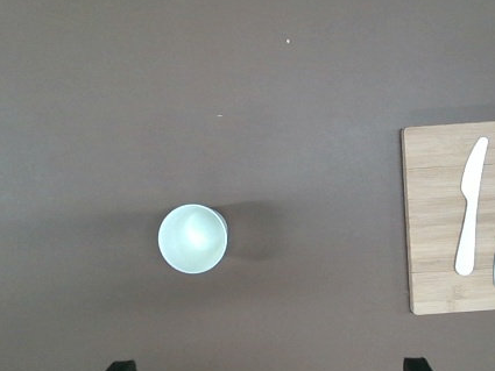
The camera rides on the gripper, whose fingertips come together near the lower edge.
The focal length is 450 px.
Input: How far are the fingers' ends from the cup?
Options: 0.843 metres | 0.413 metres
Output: 0.413 metres
